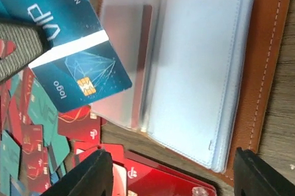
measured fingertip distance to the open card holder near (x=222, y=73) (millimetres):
58
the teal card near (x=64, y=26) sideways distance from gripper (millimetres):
left 59
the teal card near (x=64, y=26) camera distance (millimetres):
141
